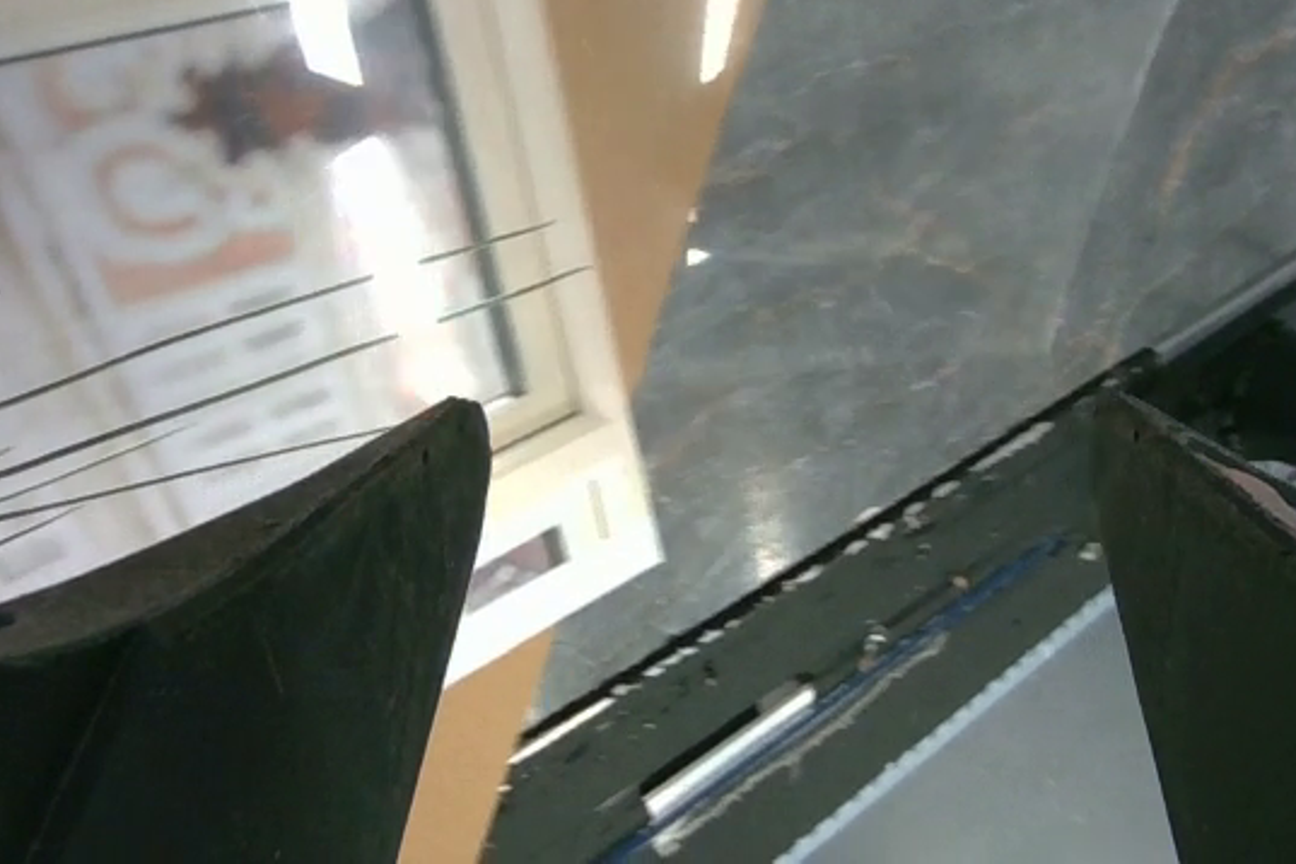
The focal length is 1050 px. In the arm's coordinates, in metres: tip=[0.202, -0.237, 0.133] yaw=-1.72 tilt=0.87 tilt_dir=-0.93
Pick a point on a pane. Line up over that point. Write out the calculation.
Pane: at (146, 182)
Where the gripper would land: (454, 251)
Error right in the image ≈ -0.057 m
Error up in the image ≈ 0.025 m
Image right, in the arm's axes = (cos(yaw), sin(yaw)) = (cos(-1.72), sin(-1.72)) = (-0.149, -0.989)
Image up, in the arm's axes = (-sin(yaw), cos(yaw)) = (0.989, -0.149)
Move = error right × image right + error up × image up = -0.057 × (-0.149, -0.989) + 0.025 × (0.989, -0.149) = (0.033, 0.053) m
New position = tip + move = (0.202, -0.237) + (0.033, 0.053) = (0.235, -0.184) m
Length of the move = √(0.033² + 0.053²) = 0.062 m
Lined up to begin with (within 0.02 m)? 0.062 ≥ 0.02, so no
